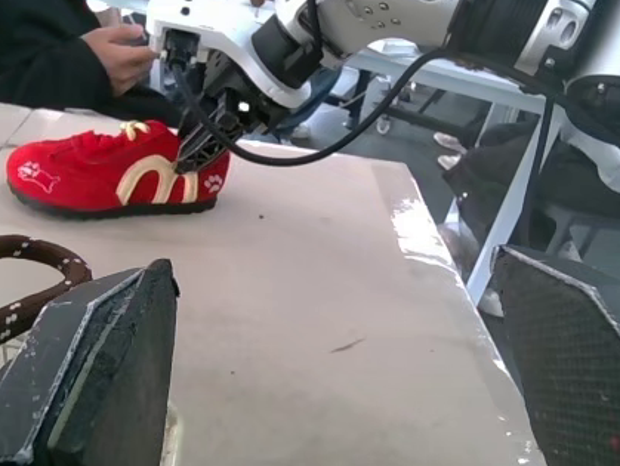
Query: Please identify which of pixel (449, 349) and pixel (62, 409) is nearest the camera.
Result: pixel (62, 409)
Query: Please identify which of pixel (298, 392) and pixel (196, 253) is nearest the camera.
Result: pixel (298, 392)
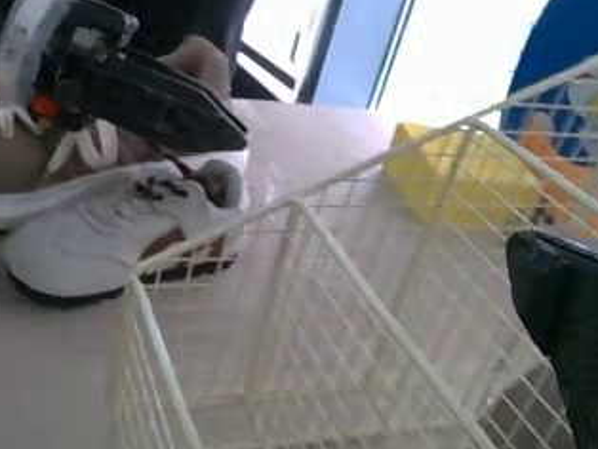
Query: Please identify which of pixel (84, 29) and pixel (99, 267) is nearest the camera.
Result: pixel (84, 29)
Query: Please identify which of pixel (8, 265) and pixel (570, 318) is nearest the camera.
Result: pixel (570, 318)
